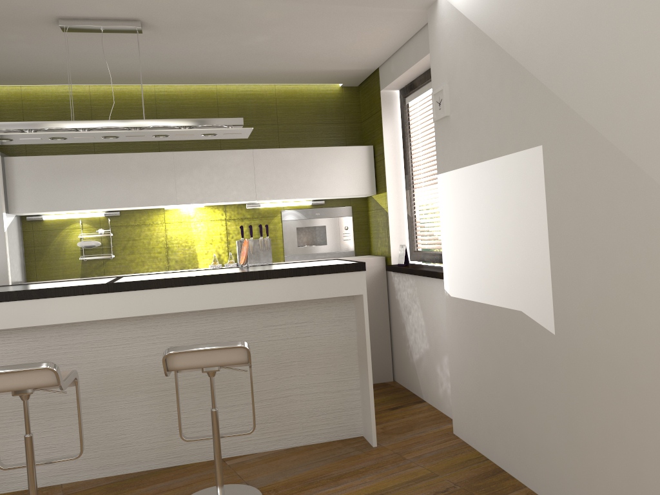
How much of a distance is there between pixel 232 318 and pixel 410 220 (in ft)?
6.32

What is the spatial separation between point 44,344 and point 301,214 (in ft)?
8.33

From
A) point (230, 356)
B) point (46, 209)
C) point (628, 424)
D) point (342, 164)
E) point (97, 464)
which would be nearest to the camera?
point (628, 424)

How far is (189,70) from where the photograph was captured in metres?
4.48

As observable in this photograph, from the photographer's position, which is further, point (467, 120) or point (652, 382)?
point (467, 120)

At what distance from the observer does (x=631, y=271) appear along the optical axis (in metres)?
2.07

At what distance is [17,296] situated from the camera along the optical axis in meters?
3.01

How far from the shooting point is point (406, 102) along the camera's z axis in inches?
186

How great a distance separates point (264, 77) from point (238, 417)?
9.22ft

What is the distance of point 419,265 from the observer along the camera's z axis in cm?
456

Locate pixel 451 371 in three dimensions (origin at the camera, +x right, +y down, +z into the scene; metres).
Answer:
(0.76, 0.78, 3.59)

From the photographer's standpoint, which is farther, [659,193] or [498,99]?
[498,99]

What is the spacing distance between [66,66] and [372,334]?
317cm

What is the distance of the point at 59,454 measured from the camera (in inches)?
128

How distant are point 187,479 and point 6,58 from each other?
3.04 meters

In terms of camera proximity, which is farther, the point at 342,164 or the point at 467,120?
the point at 342,164

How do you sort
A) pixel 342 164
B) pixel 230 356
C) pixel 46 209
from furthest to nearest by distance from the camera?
pixel 342 164, pixel 46 209, pixel 230 356

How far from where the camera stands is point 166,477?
3.25 m

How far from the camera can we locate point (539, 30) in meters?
2.48

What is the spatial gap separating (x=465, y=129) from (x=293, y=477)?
214 centimetres

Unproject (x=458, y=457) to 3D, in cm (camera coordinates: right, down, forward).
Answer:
(73, 120, 326)

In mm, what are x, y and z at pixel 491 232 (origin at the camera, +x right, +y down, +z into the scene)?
(847, -79, 2999)

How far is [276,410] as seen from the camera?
3556 mm
